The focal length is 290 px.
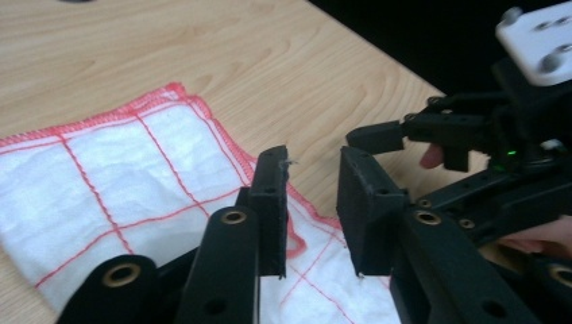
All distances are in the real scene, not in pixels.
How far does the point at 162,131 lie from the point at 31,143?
72 millimetres

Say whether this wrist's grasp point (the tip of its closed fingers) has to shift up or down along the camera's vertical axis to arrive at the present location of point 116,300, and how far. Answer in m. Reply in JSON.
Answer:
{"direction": "down", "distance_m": 0.017}

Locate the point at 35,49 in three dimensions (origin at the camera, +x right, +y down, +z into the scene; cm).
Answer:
(-19.6, -8.8, 22.7)

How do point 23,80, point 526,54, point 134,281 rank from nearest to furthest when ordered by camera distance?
point 134,281 → point 526,54 → point 23,80

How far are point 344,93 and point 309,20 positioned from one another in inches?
5.39

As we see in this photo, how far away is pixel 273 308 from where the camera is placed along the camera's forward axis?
165mm

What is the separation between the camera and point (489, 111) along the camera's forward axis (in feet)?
0.666

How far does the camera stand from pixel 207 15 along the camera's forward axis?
1.047 ft

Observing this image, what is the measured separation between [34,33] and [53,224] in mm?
185

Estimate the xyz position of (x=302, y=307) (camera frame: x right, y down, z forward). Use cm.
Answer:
(1.0, 8.4, 16.8)

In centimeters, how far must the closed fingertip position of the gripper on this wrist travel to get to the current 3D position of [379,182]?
3.6

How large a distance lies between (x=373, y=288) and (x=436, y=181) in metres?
0.129

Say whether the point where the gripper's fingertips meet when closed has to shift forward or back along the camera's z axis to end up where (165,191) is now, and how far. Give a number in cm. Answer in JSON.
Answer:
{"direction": "forward", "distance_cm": 6.3}

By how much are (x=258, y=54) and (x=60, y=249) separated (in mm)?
237

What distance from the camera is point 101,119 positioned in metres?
0.200

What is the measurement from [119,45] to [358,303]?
279 mm

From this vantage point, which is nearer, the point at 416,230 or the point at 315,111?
the point at 416,230

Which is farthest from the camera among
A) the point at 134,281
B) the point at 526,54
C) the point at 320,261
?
the point at 320,261

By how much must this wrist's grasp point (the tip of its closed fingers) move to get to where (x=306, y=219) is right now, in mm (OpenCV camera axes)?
(5, 32, 90)

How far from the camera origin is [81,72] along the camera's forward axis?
8.90 inches

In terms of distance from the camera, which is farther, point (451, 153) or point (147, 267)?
point (451, 153)

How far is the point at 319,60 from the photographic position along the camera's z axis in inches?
12.95

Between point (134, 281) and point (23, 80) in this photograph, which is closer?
point (134, 281)

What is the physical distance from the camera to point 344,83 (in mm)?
316

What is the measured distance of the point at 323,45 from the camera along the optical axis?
1.153ft

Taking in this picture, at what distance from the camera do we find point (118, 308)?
4.9 centimetres

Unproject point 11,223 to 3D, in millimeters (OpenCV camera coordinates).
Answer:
(-135, 30, 143)
